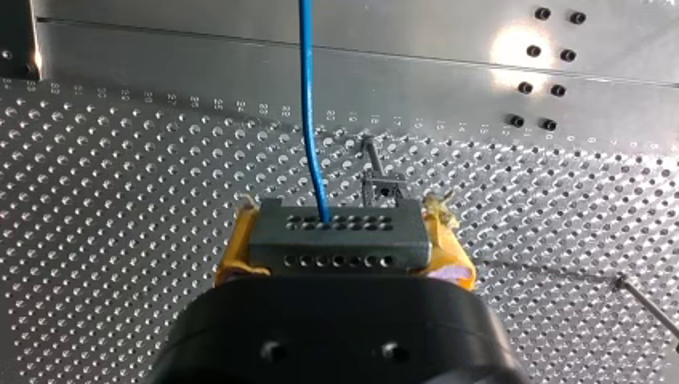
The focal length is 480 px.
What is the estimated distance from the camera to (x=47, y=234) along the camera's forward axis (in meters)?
0.47

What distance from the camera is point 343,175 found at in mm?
452

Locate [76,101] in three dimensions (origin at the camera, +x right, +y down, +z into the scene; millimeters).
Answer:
(-229, -84, 421)

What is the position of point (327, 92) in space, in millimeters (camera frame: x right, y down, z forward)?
(-9, -93, 422)

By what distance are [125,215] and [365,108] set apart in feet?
0.83

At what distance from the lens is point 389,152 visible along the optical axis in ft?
1.46

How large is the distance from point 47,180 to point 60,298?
132 mm

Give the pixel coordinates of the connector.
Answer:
(337, 247)

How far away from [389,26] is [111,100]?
0.817ft

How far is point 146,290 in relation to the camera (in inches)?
19.58

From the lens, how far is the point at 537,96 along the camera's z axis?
1.403 feet

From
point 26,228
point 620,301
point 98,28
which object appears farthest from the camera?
point 620,301

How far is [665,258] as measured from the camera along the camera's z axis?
0.49m

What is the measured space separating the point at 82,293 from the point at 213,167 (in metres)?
0.20

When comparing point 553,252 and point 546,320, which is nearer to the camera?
point 553,252

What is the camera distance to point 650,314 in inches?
20.51

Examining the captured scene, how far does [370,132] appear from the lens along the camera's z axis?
0.44 m

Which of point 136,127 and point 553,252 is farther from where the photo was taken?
point 553,252
